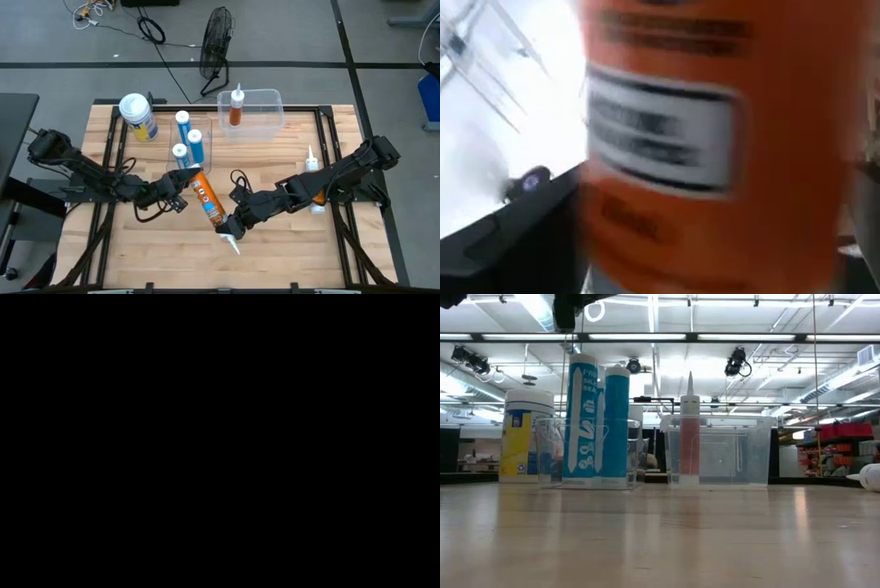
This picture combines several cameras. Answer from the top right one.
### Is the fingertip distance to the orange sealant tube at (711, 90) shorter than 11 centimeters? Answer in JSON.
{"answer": true}

